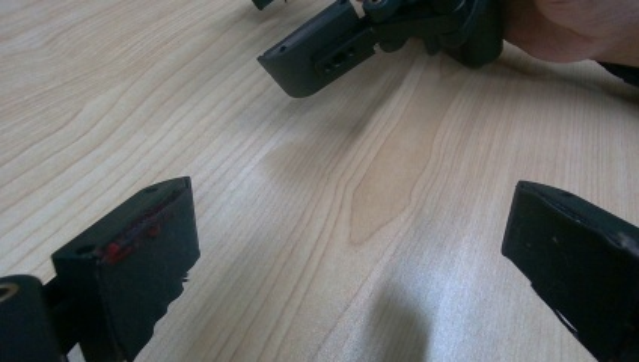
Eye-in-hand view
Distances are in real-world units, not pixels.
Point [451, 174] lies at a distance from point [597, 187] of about 3.1 inches.
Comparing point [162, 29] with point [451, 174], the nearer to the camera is point [451, 174].
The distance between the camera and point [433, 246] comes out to 5.1 inches.
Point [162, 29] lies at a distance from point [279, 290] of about 6.4 inches.
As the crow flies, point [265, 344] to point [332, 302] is 1.0 inches.
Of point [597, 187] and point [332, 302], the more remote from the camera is point [597, 187].
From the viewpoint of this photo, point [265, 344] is 4.0 inches away.
